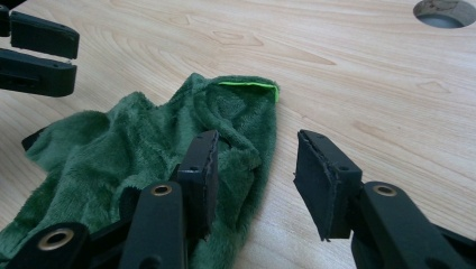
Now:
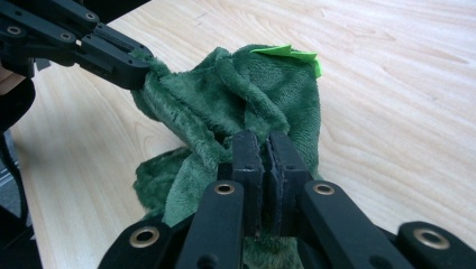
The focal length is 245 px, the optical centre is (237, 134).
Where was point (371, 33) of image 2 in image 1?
[238, 39]
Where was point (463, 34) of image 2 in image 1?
[329, 29]
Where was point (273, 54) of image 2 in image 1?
moved
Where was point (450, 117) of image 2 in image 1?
hidden
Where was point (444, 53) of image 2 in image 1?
[312, 55]
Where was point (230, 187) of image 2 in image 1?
on the gripper
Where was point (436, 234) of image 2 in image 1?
on the gripper
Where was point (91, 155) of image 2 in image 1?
out of view
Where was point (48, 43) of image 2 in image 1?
moved
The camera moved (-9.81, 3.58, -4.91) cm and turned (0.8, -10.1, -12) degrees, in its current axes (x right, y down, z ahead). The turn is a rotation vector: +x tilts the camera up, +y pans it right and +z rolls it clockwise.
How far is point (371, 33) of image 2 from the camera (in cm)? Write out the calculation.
Same point in image 1: (238, 39)
Lens distortion: small
Corrected for the turn = (238, 39) rotated by (-0.8, 10.1, 12) degrees = (301, 48)
Parallax in x = 301 - 371 = -70 px
Pixels from centre = 301 - 237 = 64 px
Depth = (focal length * move right - pixels from centre * move ahead) / parallax = (245 * (-9.81) - 64 * (-4.91)) / (-70) = (-2403.45 - (-314.24)) / (-70) = -2089.21 / (-70) = 29.8 cm
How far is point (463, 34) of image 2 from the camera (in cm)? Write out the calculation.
Same point in image 1: (329, 29)
Lens distortion: small
Corrected for the turn = (329, 29) rotated by (-0.8, 10.1, 12) degrees = (404, 51)
Parallax in x = 404 - 463 = -59 px
Pixels from centre = 404 - 237 = 167 px
Depth = (focal length * move right - pixels from centre * move ahead) / parallax = (245 * (-9.81) - 167 * (-4.91)) / (-59) = (-2403.45 - (-819.97)) / (-59) = -1583.48 / (-59) = 26.8 cm
